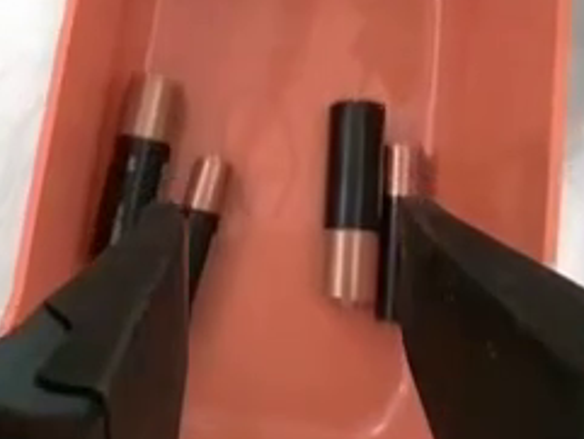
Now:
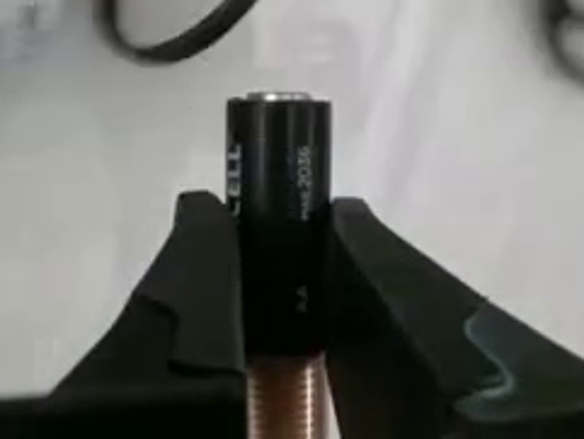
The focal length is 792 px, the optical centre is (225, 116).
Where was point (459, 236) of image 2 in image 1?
out of view
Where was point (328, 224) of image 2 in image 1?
on the gripper
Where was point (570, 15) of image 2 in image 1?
out of view
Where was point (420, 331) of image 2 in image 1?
on the gripper
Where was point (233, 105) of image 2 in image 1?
moved
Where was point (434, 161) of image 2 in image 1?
out of view
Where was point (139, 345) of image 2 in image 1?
on the gripper
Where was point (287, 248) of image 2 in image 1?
on the gripper
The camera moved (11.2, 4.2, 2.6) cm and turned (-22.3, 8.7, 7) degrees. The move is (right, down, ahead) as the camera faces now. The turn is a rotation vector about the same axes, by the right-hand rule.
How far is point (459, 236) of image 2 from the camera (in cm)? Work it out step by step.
Match in image 1: out of view, so can't triangulate
Depth by eye ≈ 21.4 cm
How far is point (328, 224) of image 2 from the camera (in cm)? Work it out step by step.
Match in image 1: it moves with the camera, so can't triangulate
Depth by eye ≈ 9.7 cm
